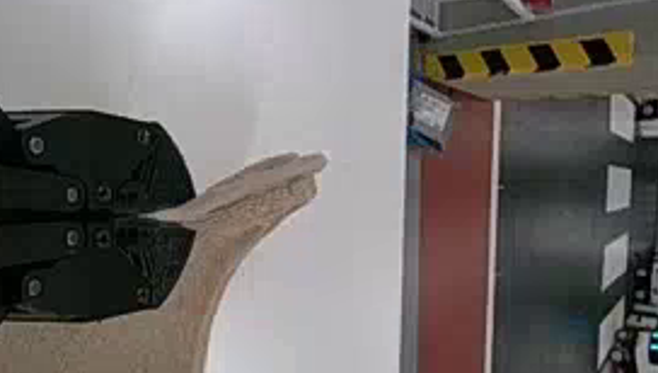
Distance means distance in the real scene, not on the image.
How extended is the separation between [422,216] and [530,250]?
5.284ft

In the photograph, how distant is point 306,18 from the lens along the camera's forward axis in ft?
1.276

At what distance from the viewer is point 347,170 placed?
1.421ft

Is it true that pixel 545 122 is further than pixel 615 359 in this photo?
No

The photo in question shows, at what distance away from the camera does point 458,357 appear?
2826 mm

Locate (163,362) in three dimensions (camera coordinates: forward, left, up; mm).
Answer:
(296, 93, -99)

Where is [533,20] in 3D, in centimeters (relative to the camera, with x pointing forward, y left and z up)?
(184.7, -73.1, 59.2)

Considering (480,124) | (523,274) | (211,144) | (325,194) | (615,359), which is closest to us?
(211,144)

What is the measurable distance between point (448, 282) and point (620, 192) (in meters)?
5.058

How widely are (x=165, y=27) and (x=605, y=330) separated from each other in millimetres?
7081

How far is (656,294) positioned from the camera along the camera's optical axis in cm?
779.3

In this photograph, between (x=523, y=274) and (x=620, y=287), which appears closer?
(x=523, y=274)

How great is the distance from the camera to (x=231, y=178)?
33.3 cm

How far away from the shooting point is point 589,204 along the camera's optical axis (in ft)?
16.585

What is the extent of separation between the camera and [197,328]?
0.309 metres

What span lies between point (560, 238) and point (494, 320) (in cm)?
146.5

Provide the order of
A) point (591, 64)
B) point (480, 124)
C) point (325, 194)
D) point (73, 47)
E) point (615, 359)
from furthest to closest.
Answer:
point (615, 359) → point (480, 124) → point (591, 64) → point (325, 194) → point (73, 47)

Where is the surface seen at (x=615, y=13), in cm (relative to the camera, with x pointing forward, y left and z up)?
(172.7, -97.2, 58.7)

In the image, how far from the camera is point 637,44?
5.627 feet

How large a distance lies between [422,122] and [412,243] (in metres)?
0.618

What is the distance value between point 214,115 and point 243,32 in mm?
58

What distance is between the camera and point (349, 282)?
1.446 ft

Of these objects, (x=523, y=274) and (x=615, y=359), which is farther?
(x=615, y=359)
